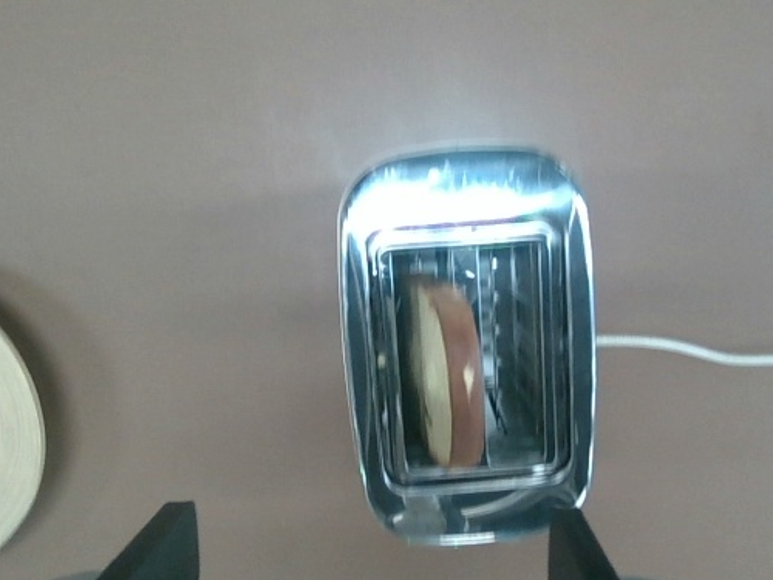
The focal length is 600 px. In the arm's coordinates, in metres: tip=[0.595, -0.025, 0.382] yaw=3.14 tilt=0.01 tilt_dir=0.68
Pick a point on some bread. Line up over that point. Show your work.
Bread: at (444, 350)
Going straight down, the gripper lands at: (400, 359)
Gap right in the image ≈ 0.024 m
Gap up in the image ≈ 0.016 m
Image right, in the arm's axes = (cos(yaw), sin(yaw)) = (cos(3.14), sin(3.14)) = (-1.000, 0.002)
Image up, in the arm's axes = (-sin(yaw), cos(yaw)) = (-0.002, -1.000)
Move = gap right × image right + gap up × image up = 0.024 × (-1.000, 0.002) + 0.016 × (-0.002, -1.000) = (-0.024, -0.016) m
Goal = tip + move = (0.595, -0.025) + (-0.024, -0.016) = (0.571, -0.041) m
Distance to move = √((-0.024)² + (-0.016)²) = 0.029 m
Already lined up (within 0.02 m)? 0.029 ≥ 0.02, so no
